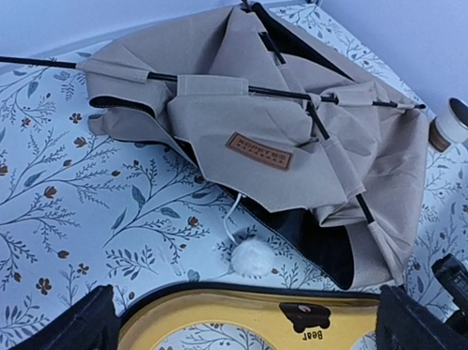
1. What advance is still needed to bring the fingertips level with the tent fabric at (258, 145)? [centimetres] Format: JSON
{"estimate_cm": 23.2}
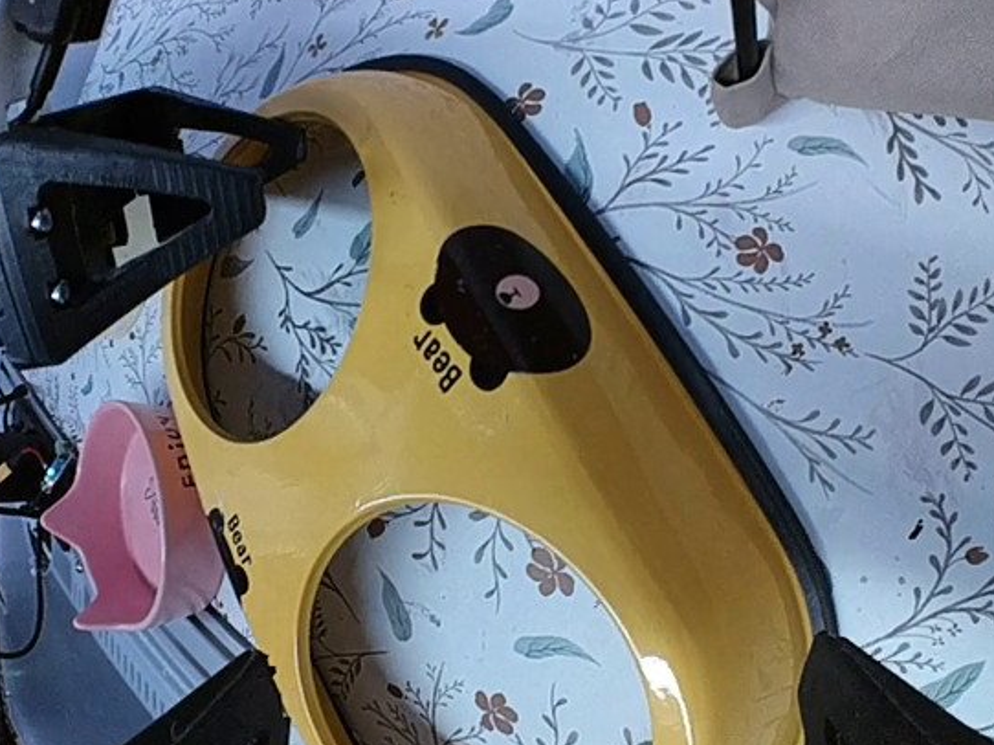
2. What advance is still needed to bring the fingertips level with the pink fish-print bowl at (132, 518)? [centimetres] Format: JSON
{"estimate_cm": 19.3}
